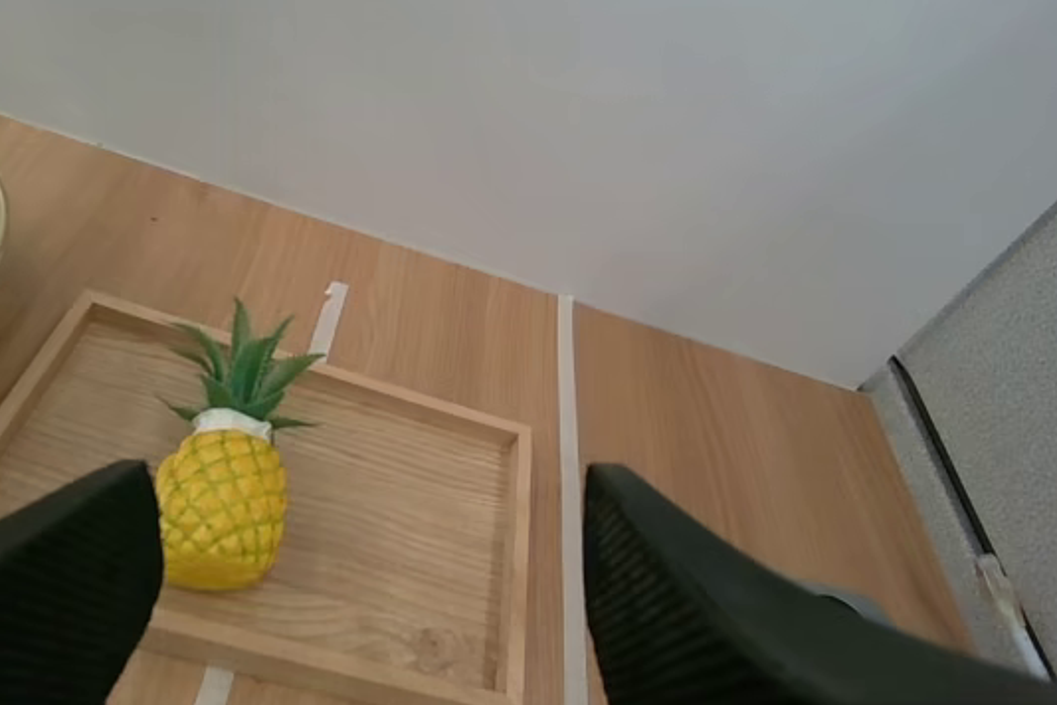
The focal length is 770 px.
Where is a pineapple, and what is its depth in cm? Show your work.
Position in the image: (222, 486)
Opposite edges: (212, 588), (251, 328)
Size in pixels = sqrt((251 - 212)**2 + (588 - 328)**2) = 263 px
True size ~ 11.5 cm
Distance from the camera = focal length * true size / size in pixels = 770 * 11.5 / 263 = 33.7 cm
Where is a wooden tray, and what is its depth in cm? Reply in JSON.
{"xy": [388, 604], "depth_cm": 35.8}
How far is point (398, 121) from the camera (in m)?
0.500
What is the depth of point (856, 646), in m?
0.063
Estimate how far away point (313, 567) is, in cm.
35.9
